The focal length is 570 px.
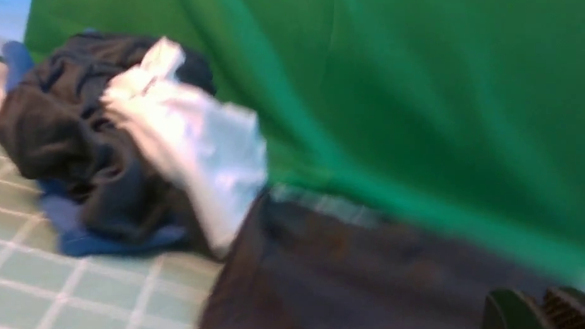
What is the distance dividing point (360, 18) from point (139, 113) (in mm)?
250

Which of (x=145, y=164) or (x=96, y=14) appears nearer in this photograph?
(x=145, y=164)

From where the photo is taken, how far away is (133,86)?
50.0 cm

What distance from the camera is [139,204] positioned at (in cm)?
45.2

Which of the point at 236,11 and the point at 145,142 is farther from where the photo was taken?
the point at 236,11

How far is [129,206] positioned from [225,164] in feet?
0.277

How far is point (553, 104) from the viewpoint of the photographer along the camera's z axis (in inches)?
22.30

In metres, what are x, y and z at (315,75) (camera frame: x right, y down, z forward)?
(0.025, -0.096, 0.618)

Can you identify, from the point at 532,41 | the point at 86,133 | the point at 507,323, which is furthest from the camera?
the point at 532,41

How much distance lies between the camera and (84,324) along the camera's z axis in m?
0.370

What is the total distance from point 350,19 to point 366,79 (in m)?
0.062

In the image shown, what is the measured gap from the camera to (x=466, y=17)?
0.562m

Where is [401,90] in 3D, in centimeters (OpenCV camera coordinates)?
(11.3, -7.7, 59.2)

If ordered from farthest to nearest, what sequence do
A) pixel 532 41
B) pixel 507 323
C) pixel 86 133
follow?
pixel 532 41 → pixel 86 133 → pixel 507 323

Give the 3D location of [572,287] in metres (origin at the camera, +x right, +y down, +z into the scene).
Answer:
(0.277, 0.122, 0.551)

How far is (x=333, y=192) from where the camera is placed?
61.9 cm

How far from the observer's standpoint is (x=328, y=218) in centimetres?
56.6

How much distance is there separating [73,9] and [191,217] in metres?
0.390

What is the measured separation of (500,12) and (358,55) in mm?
144

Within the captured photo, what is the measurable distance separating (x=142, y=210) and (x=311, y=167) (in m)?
0.227

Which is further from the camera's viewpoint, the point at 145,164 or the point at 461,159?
the point at 461,159

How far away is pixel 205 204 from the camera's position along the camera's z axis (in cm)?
44.7

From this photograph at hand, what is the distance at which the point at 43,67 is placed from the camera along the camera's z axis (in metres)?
0.497
